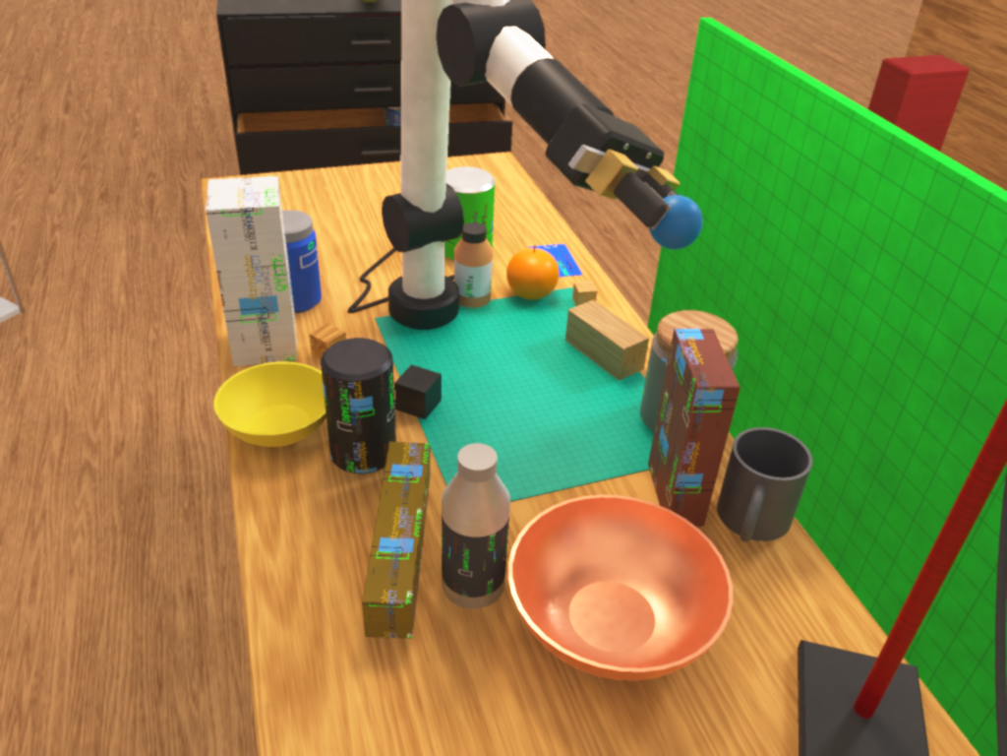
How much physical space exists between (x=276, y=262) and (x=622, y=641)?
1.697 ft

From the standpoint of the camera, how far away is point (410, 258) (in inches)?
40.16

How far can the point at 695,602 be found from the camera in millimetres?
726

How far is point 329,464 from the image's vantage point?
2.850ft

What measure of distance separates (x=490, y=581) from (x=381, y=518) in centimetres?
11.0

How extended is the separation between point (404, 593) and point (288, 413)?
0.994ft

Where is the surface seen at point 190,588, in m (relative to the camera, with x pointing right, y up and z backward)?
(-0.565, -0.379, -1.583)

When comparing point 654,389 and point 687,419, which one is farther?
point 654,389

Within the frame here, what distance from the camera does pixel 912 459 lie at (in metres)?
1.144

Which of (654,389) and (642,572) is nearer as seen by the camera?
(642,572)

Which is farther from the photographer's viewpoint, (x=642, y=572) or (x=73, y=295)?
(x=73, y=295)

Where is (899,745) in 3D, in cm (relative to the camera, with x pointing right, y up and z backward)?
(28.8, -26.7, -63.8)

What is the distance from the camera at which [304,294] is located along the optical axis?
1.061 meters

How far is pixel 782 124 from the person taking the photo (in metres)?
1.300

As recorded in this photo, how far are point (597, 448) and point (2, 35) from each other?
13.891 feet

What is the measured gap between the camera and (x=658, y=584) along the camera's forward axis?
756 millimetres

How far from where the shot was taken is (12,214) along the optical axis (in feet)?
8.748
